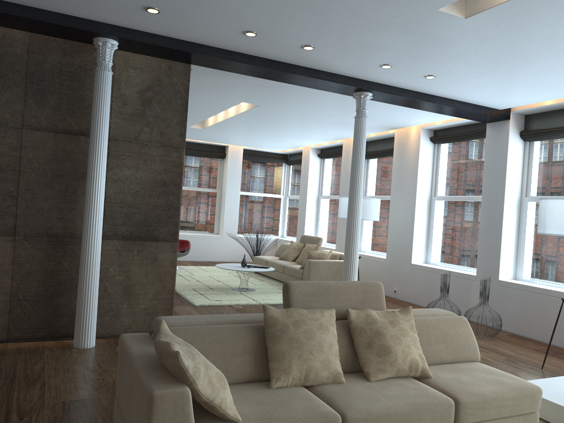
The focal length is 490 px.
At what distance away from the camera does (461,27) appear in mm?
3972

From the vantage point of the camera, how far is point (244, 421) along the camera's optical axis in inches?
92.8

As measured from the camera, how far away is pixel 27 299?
4.61 metres

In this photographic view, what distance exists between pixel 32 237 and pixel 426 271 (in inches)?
231

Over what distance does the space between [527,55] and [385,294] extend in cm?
533

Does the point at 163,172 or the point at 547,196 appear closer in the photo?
the point at 163,172

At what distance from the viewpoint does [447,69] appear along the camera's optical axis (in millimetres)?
5076

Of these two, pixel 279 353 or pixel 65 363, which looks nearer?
pixel 279 353

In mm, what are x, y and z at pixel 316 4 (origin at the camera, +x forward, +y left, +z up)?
(3717, -266, 1578)

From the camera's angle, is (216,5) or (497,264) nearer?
(216,5)

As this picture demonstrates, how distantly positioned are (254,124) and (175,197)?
4260 mm

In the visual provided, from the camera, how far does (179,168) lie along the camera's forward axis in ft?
17.1

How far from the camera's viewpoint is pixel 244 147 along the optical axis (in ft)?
41.9

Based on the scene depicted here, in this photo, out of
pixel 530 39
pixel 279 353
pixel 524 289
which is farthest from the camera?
pixel 524 289

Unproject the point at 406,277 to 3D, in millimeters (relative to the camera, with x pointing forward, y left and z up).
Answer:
(8436, -2155, -1137)

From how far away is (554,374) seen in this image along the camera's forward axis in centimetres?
478

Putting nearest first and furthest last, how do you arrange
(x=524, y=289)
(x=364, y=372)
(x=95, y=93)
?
1. (x=364, y=372)
2. (x=95, y=93)
3. (x=524, y=289)

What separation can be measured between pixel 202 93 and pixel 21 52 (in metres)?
2.76

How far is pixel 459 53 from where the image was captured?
4.56 metres

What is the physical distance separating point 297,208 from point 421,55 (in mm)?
8452

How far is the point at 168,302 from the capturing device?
17.0 feet

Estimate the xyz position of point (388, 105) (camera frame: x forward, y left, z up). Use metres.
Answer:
(6.87, -1.49, 1.49)

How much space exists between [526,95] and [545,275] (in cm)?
239
